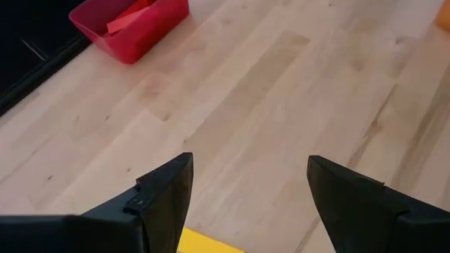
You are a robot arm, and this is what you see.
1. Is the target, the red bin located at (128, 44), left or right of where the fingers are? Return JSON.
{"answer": "left"}
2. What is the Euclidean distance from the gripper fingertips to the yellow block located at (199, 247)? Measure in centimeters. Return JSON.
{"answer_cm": 18.9}
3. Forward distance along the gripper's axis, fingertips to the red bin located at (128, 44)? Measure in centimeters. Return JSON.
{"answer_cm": 32.3}
